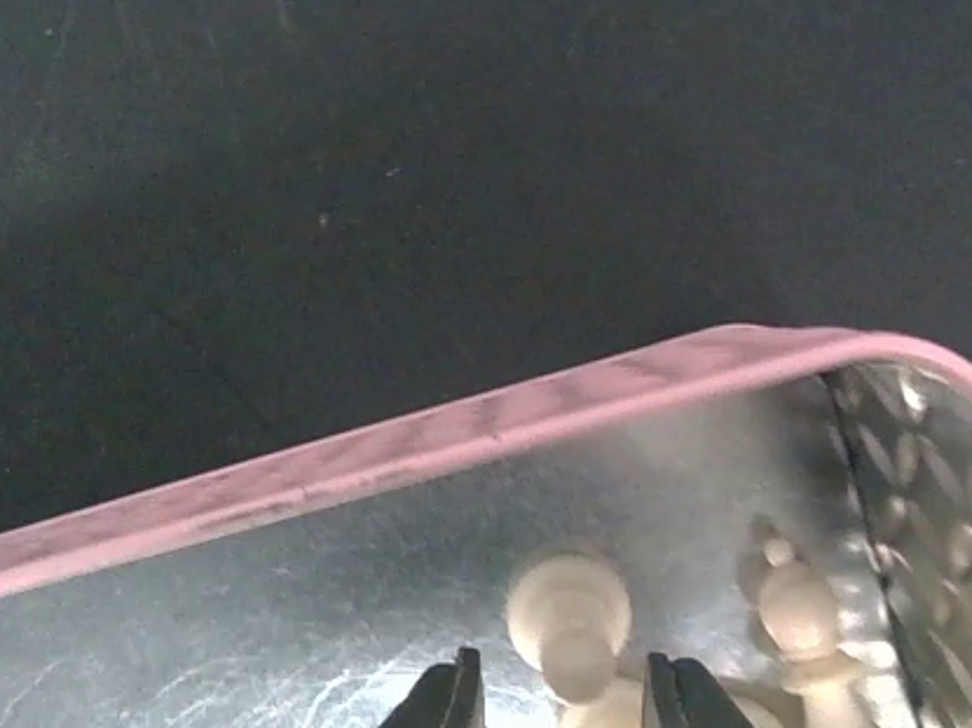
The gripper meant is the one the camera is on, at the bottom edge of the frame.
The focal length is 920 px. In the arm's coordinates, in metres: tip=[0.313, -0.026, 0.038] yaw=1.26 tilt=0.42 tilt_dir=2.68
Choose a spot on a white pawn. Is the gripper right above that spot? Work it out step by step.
White pawn: at (565, 605)
Where the gripper would land: (554, 655)
Offset right in the picture ≈ 0.003 m
Offset up in the picture ≈ 0.004 m
Picture right, in the arm's axes = (cos(yaw), sin(yaw)) = (cos(1.26), sin(1.26)) = (0.306, 0.952)
Picture up, in the arm's axes = (-sin(yaw), cos(yaw)) = (-0.952, 0.306)
Move = offset right × picture right + offset up × picture up = 0.003 × (0.306, 0.952) + 0.004 × (-0.952, 0.306) = (-0.003, 0.004) m
Goal = tip + move = (0.313, -0.026) + (-0.003, 0.004) = (0.310, -0.022) m
Distance to move = √((-0.003)² + 0.004²) = 0.005 m
Lined up (within 0.02 m)? 0.005 < 0.02, so yes
